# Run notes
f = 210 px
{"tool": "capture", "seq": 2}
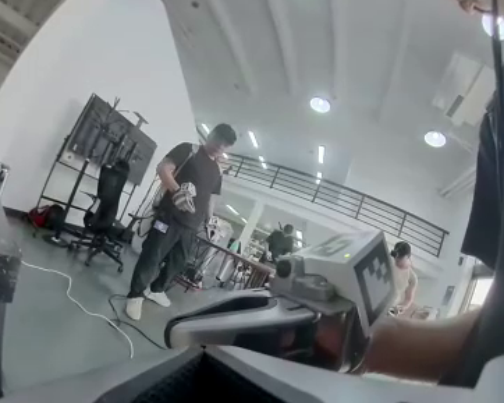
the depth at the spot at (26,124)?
138.0 centimeters
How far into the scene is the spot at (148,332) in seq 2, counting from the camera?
116.7 centimeters
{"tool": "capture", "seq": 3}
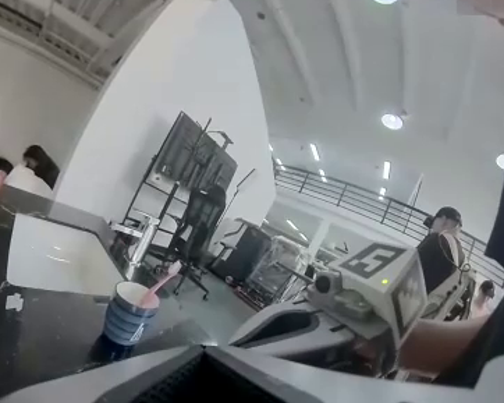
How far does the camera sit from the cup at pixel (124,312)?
22.9 centimeters
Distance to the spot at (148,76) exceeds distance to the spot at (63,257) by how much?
86.8 centimeters
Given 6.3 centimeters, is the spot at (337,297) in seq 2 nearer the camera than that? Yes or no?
no
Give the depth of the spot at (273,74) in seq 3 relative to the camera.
624.1 centimeters
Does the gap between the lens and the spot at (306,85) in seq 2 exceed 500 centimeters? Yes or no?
yes
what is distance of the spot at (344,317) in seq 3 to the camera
16.7 centimeters
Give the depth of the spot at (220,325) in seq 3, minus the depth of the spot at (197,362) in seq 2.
159.7 centimeters
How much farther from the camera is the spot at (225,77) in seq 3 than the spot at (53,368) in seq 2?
237.1 centimeters
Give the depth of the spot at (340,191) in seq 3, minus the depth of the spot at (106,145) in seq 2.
483.0 centimeters
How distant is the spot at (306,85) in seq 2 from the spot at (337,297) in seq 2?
719.1 centimeters
